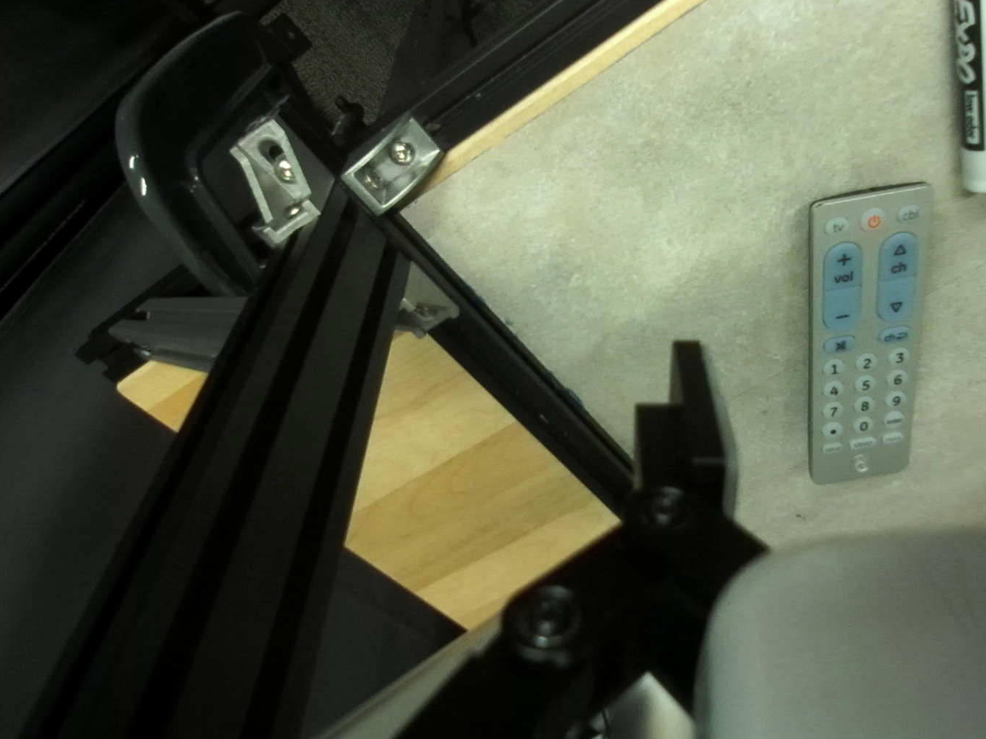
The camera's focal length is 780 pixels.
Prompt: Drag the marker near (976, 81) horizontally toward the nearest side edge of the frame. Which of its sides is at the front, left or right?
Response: right

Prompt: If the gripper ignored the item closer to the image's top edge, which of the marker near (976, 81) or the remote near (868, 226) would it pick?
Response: the remote

